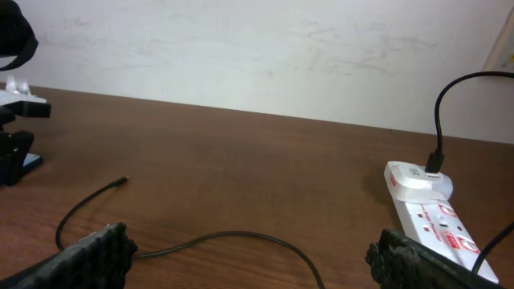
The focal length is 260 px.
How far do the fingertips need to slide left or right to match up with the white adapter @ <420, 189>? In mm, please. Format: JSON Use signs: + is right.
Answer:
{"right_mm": 206}
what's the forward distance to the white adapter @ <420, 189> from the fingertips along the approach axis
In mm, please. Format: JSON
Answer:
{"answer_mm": 201}
